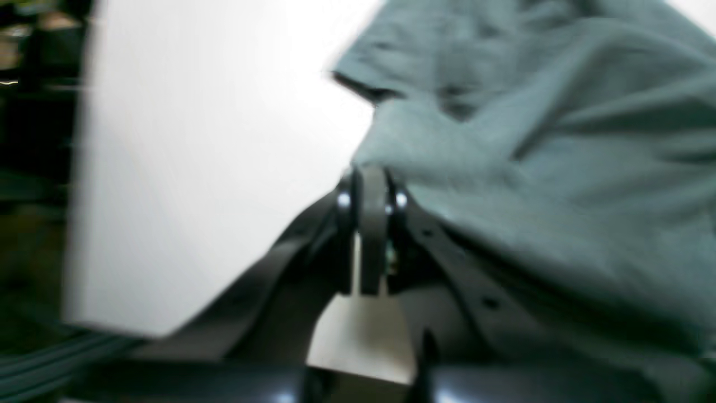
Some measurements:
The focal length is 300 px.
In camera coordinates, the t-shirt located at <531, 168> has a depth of 19.8 centimeters.
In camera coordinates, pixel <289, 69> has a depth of 25.3 centimeters.
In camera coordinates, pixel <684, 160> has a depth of 18.5 centimeters.
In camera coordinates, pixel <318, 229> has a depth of 8.9 centimeters.
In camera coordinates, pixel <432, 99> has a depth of 21.2 centimeters.
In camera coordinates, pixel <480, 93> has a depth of 20.7 centimeters.
